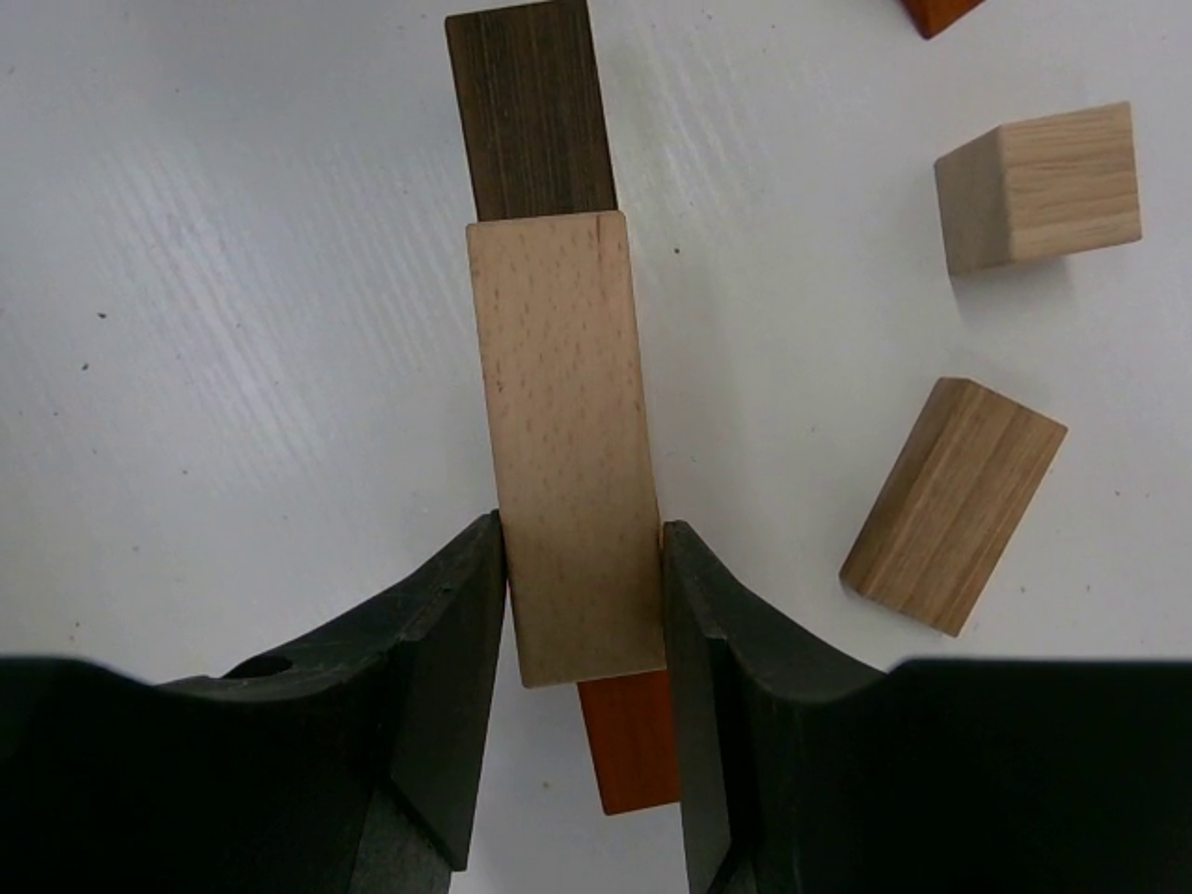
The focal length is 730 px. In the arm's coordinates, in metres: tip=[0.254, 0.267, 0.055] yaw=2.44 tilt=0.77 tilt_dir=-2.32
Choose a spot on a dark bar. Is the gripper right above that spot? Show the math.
Dark bar: at (537, 112)
Where the gripper would land: (583, 535)
Offset right in the image ~ -0.010 m
Offset up in the image ~ 0.086 m
Image right, in the arm's axes = (cos(yaw), sin(yaw)) = (cos(2.44), sin(2.44)) = (-0.764, 0.645)
Image up, in the arm's axes = (-sin(yaw), cos(yaw)) = (-0.645, -0.764)
Move = offset right * image right + offset up * image up = -0.010 * (-0.764, 0.645) + 0.086 * (-0.645, -0.764) = (-0.048, -0.072) m
New position = tip + move = (0.254, 0.267) + (-0.048, -0.072) = (0.206, 0.195) m
Distance to move = sqrt((-0.048)**2 + (-0.072)**2) = 0.087 m
Lined up (within 0.02 m)? 0.087 >= 0.02, so no
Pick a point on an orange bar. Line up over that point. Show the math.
Orange bar: at (628, 745)
Where the gripper would land: (583, 535)
Offset right in the image ~ 0.010 m
Offset up in the image ~ -0.052 m
Image right, in the arm's axes = (cos(yaw), sin(yaw)) = (cos(2.44), sin(2.44)) = (-0.764, 0.645)
Image up, in the arm's axes = (-sin(yaw), cos(yaw)) = (-0.645, -0.764)
Move = offset right * image right + offset up * image up = 0.010 * (-0.764, 0.645) + (-0.052) * (-0.645, -0.764) = (0.026, 0.046) m
New position = tip + move = (0.254, 0.267) + (0.026, 0.046) = (0.280, 0.313) m
Distance to move = sqrt(0.026**2 + 0.046**2) = 0.053 m
Lined up before moving (within 0.02 m)? 0.053 >= 0.02, so no
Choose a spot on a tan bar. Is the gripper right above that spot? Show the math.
Tan bar: at (565, 447)
Where the gripper would land: (583, 535)
Offset right in the image ~ -0.003 m
Offset up in the image ~ 0.019 m
Image right, in the arm's axes = (cos(yaw), sin(yaw)) = (cos(2.44), sin(2.44)) = (-0.764, 0.645)
Image up, in the arm's axes = (-sin(yaw), cos(yaw)) = (-0.645, -0.764)
Move = offset right * image right + offset up * image up = -0.003 * (-0.764, 0.645) + 0.019 * (-0.645, -0.764) = (-0.010, -0.016) m
New position = tip + move = (0.254, 0.267) + (-0.010, -0.016) = (0.244, 0.251) m
Distance to move = sqrt((-0.010)**2 + (-0.016)**2) = 0.019 m
Lined up (within 0.02 m)? 0.019 < 0.02, so yes
